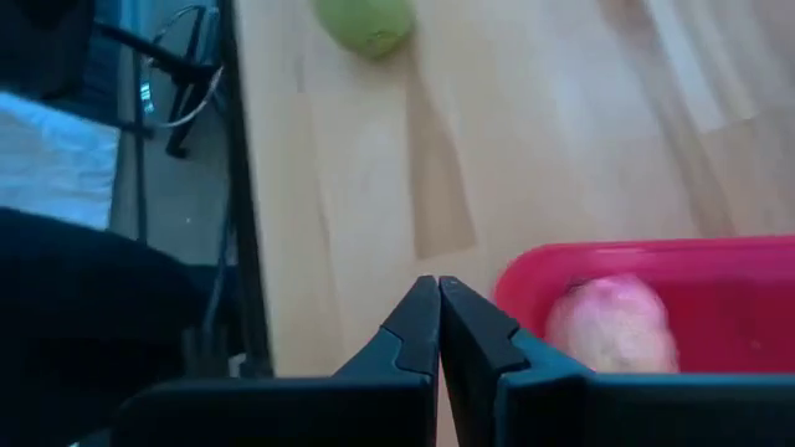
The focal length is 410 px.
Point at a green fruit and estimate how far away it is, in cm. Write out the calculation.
Location: (368, 24)
Opposite edges: (326, 29), (411, 29)
Span in the image = 411 − 326 = 85 px
Physical span ≈ 4.4 cm
Distance from the camera = focal length × physical span ÷ span in the image = 410 × 4.4 ÷ 85 = 21.2 cm
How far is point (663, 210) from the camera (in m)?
0.15
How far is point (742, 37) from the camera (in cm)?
14.6
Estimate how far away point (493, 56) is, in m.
0.19
